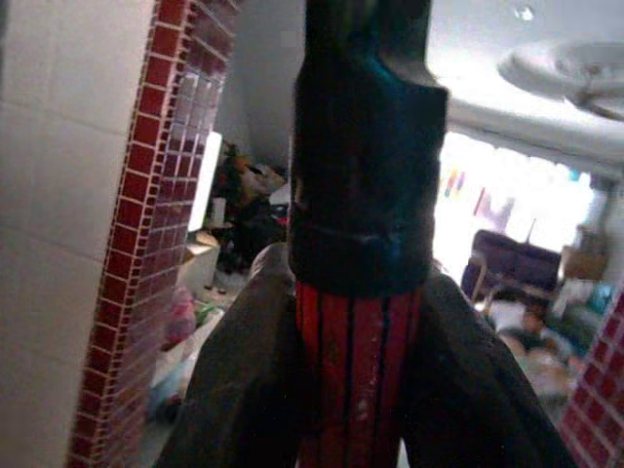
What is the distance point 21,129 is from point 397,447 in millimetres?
793

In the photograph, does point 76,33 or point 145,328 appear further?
point 145,328

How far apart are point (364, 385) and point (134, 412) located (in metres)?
0.921

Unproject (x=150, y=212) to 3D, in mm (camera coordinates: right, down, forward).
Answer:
(-263, -32, 641)

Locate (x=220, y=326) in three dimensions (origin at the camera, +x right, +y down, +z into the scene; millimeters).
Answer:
(-16, 16, 66)

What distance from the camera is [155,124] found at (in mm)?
606

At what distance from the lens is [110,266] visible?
0.663 meters

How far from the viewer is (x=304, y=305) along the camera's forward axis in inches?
2.41

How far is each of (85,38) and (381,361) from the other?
0.715m

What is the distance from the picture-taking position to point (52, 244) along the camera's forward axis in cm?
68.3

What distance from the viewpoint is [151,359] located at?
0.830 metres

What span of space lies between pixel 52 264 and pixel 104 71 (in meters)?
0.341

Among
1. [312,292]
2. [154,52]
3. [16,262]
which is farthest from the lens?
[16,262]

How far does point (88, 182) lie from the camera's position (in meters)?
0.641

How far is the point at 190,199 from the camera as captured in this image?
0.778m

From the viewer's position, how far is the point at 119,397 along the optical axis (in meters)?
0.739

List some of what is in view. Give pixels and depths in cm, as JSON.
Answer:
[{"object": "red striped broom handle", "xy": [358, 370], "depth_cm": 6.1}]

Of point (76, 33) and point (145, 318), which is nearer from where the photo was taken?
point (76, 33)
